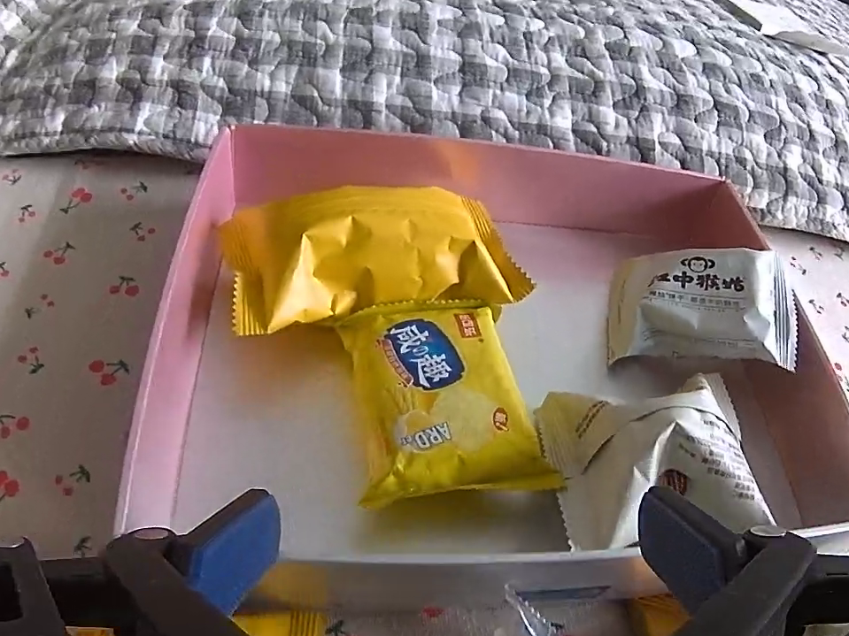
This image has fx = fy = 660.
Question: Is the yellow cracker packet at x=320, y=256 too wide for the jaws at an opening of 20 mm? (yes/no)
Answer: Yes.

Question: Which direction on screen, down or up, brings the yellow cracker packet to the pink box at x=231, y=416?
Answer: Down.

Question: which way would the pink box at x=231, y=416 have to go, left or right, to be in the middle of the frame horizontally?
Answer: Right.

